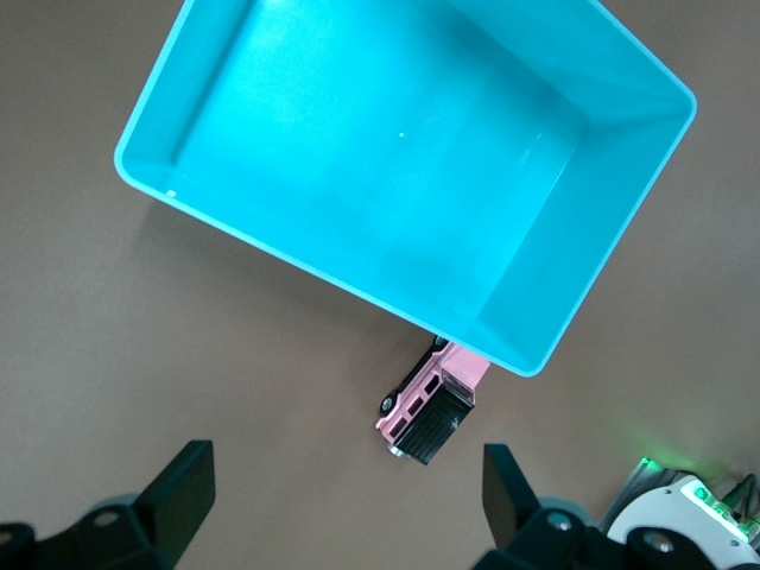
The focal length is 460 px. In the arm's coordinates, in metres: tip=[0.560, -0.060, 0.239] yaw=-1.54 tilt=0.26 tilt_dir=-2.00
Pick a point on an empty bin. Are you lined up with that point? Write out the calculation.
Empty bin: pixel (355, 143)
Going straight down, the gripper lands at: (301, 296)
Error right in the picture ≈ 0.050 m
Error up in the picture ≈ 0.124 m
Picture right, in the arm's axes = (cos(yaw), sin(yaw)) = (cos(-1.54), sin(-1.54)) = (0.031, -1.000)
Picture up, in the arm's axes = (-sin(yaw), cos(yaw)) = (1.000, 0.031)
Move = error right × picture right + error up × picture up = 0.050 × (0.031, -1.000) + 0.124 × (1.000, 0.031) = (0.126, -0.046) m
Goal = tip + move = (0.560, -0.060) + (0.126, -0.046) = (0.686, -0.106) m
Length of the move = √(0.126² + (-0.046)²) = 0.134 m
Lined up (within 0.02 m)? 0.134 ≥ 0.02, so no
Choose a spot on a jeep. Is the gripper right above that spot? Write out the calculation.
Jeep: pixel (434, 398)
Going straight down, the gripper lands at: (301, 296)
Error right in the picture ≈ 0.107 m
Error up in the picture ≈ -0.091 m
Picture right, in the arm's axes = (cos(yaw), sin(yaw)) = (cos(-1.54), sin(-1.54)) = (0.031, -1.000)
Picture up, in the arm's axes = (-sin(yaw), cos(yaw)) = (1.000, 0.031)
Move = error right × picture right + error up × picture up = 0.107 × (0.031, -1.000) + (-0.091) × (1.000, 0.031) = (-0.088, -0.110) m
Goal = tip + move = (0.560, -0.060) + (-0.088, -0.110) = (0.472, -0.170) m
Length of the move = √((-0.088)² + (-0.110)²) = 0.141 m
Lined up (within 0.02 m)? 0.141 ≥ 0.02, so no
